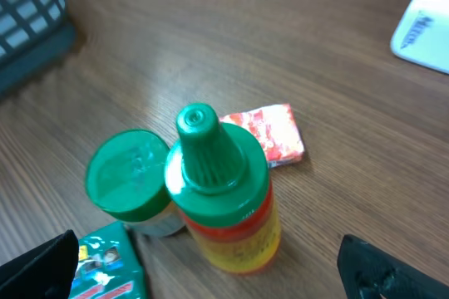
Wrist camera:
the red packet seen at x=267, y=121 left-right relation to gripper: right
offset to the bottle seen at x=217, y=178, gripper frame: right 0.003 m, then up 0.025 m, then forward 0.006 m
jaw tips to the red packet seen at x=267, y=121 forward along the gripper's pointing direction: 0.172 m
